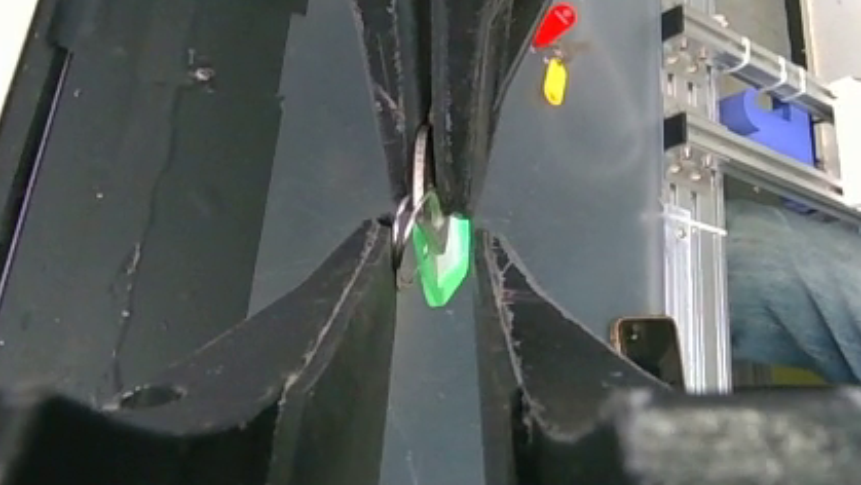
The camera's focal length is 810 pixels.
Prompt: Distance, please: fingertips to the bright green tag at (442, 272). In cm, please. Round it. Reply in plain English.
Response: From the end effector fingertips to the bright green tag at (442, 272) it is 1 centimeter.

